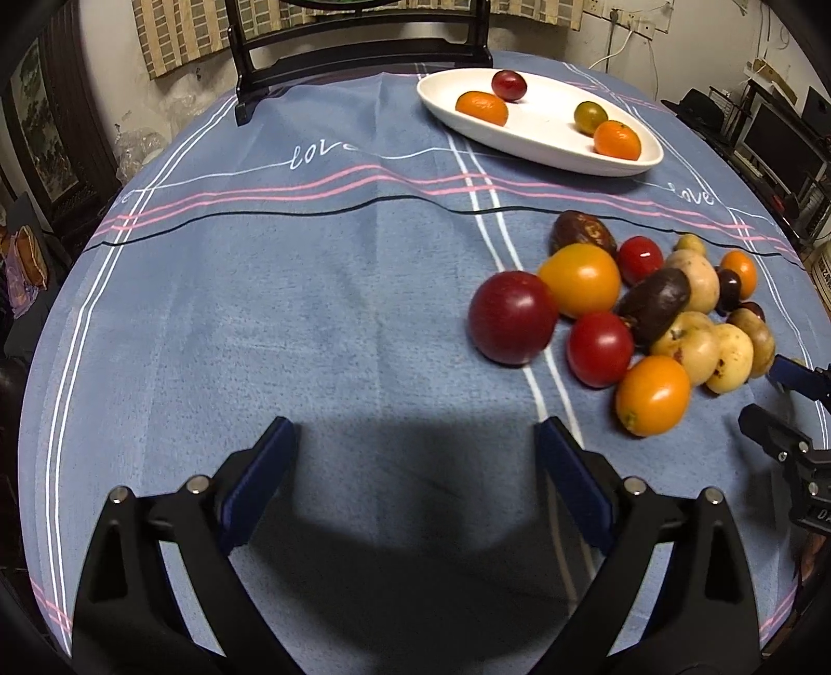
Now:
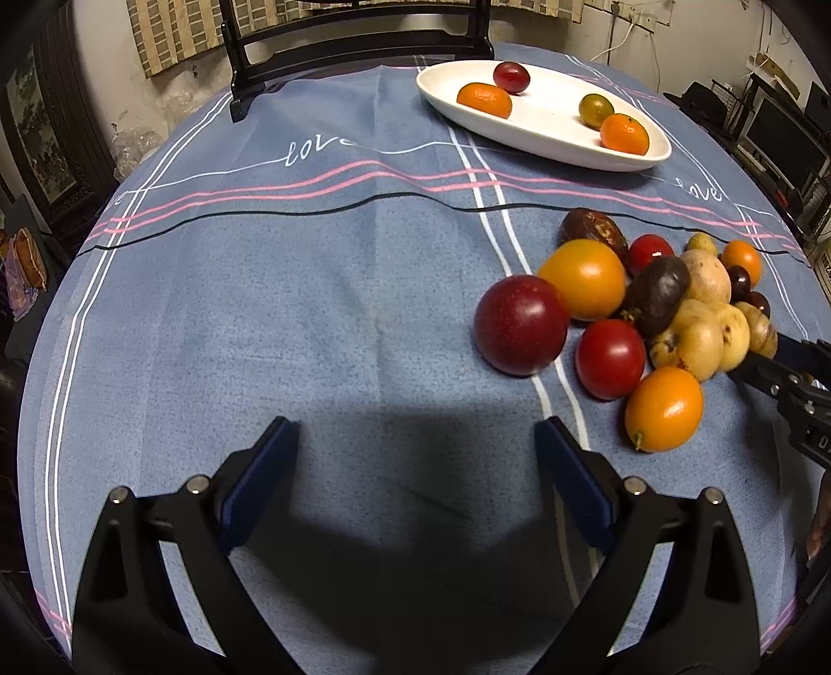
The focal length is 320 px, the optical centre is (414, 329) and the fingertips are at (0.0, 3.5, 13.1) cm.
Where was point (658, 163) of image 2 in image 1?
[650, 168]
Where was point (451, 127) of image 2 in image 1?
[449, 133]
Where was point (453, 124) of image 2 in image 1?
[451, 131]
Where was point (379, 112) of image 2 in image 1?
[380, 118]
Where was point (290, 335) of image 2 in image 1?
[293, 326]
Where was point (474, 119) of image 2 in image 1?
[472, 126]
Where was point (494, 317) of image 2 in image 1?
[486, 308]
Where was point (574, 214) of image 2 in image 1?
[565, 216]
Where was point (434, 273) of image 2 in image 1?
[431, 270]
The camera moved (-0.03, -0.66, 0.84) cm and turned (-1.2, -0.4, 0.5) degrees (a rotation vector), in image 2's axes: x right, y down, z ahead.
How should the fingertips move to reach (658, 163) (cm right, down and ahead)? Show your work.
In image 1: (650, 168)
Lens distortion: too large to triangulate
Depth ~ 16.9 cm
Right of the camera ~ 19.0 cm
Down from the camera ~ -13.0 cm
From the fingertips = (right, down, depth) - fingertips = (19.0, -13.0, 16.9) - (0.0, 3.5, 13.1) = (19.0, -16.5, 3.8) cm
Would closing now pinch that exact spot? no
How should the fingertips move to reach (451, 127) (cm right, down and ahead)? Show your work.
In image 1: (449, 133)
Lens distortion: too large to triangulate
Depth ~ 21.9 cm
Right of the camera ~ 2.9 cm
Down from the camera ~ -16.2 cm
From the fingertips = (right, down, depth) - fingertips = (2.9, -16.2, 21.9) - (0.0, 3.5, 13.1) = (2.9, -19.7, 8.8) cm
Would closing now pinch that exact spot? no
